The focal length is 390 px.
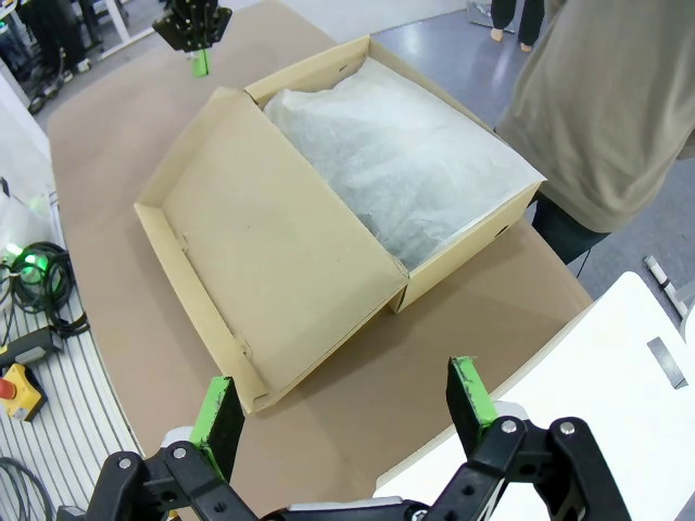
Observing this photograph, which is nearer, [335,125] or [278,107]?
[335,125]

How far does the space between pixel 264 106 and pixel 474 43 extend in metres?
2.244

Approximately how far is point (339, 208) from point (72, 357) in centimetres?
57.2

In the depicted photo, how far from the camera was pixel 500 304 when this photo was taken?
0.471m

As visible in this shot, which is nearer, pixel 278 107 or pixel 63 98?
pixel 278 107

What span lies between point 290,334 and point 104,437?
0.408 m

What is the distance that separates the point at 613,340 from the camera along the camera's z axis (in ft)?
1.209

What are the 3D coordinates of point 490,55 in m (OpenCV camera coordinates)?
(0.885, -1.326, 2.094)

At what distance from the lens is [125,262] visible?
50.0 centimetres

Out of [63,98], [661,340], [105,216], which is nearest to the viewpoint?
[661,340]

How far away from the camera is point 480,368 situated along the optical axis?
0.439 meters

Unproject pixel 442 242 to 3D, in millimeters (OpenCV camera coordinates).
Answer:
(91, -25, 371)

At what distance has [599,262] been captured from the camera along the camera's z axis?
1.422 metres

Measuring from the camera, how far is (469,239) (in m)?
0.382

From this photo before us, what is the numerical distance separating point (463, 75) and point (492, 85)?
177 mm

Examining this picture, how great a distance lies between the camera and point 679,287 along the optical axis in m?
1.359

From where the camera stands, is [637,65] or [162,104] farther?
[162,104]

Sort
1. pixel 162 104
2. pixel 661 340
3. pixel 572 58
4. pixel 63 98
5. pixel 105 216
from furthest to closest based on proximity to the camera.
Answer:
1. pixel 63 98
2. pixel 162 104
3. pixel 105 216
4. pixel 572 58
5. pixel 661 340

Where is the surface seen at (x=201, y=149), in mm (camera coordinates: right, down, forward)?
(-196, -159, 483)

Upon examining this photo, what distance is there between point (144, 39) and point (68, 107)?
2263 mm

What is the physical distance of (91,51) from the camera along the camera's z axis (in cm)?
225.8

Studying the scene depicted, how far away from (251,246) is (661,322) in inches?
18.48

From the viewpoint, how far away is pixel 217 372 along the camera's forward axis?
0.438 metres
